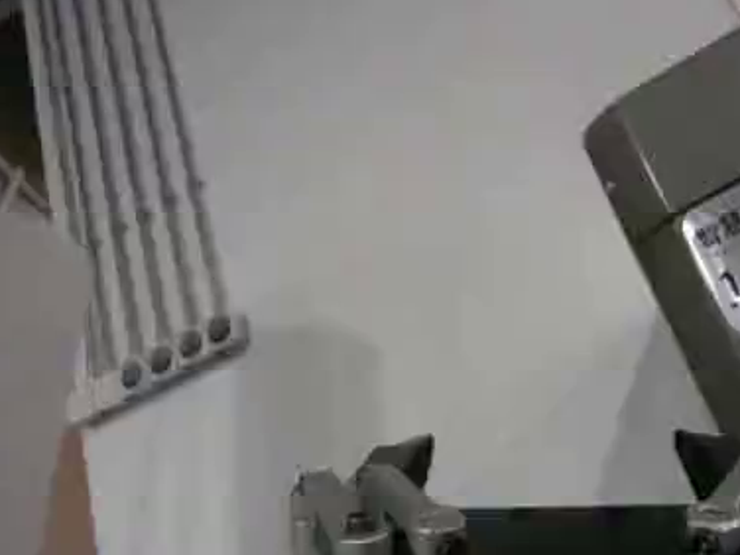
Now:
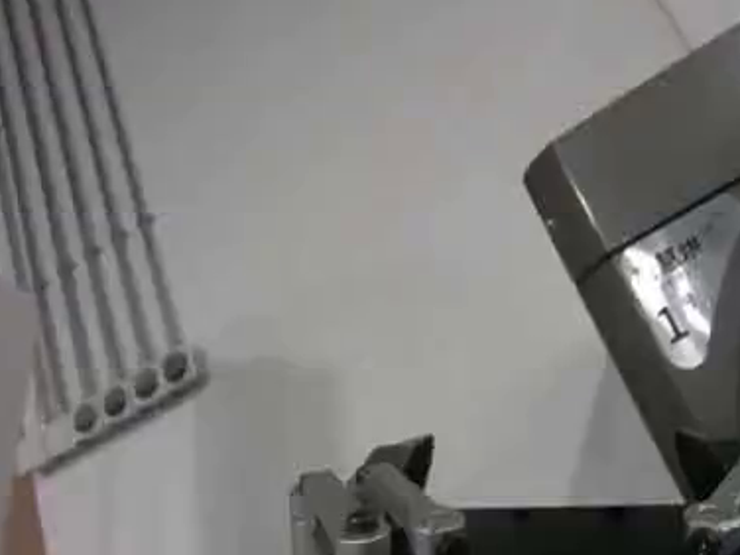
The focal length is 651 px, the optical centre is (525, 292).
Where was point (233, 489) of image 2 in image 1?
[269, 451]
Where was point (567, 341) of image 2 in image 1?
[608, 321]
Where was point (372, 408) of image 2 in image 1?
[409, 379]
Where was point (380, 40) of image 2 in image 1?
[432, 13]
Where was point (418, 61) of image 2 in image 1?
[469, 36]
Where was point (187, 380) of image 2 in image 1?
[230, 344]
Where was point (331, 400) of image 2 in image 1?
[369, 369]
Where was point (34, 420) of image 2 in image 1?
[84, 372]
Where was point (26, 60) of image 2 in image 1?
[88, 26]
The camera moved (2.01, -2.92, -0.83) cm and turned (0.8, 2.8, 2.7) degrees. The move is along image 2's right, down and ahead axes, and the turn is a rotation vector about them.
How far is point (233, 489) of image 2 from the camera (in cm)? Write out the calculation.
In image 1: (269, 451)
Lens distortion: small
Without the rotation = (269, 451) rotated by (-0.8, -2.8, -2.7) degrees = (239, 477)
Parallax in y = 477 - 489 = -12 px
Pixels from centre = 477 - 292 = 185 px
Depth = (focal length * move down - pixels from centre * move ahead) / parallax = (651 * (-2.92) - 185 * (-0.83)) / (-12) = (-1900.92 - (-153.55)) / (-12) = -1747.37 / (-12) = 145.6 cm
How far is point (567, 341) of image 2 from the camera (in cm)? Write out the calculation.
In image 1: (608, 321)
Lens distortion: small
Without the rotation = (608, 321) rotated by (-0.8, -2.8, -2.7) degrees = (577, 327)
Parallax in y = 327 - 341 = -14 px
Pixels from centre = 327 - 292 = 35 px
Depth = (focal length * move down - pixels from centre * move ahead) / parallax = (651 * (-2.92) - 35 * (-0.83)) / (-14) = (-1900.92 - (-29.05)) / (-14) = -1871.87 / (-14) = 133.7 cm
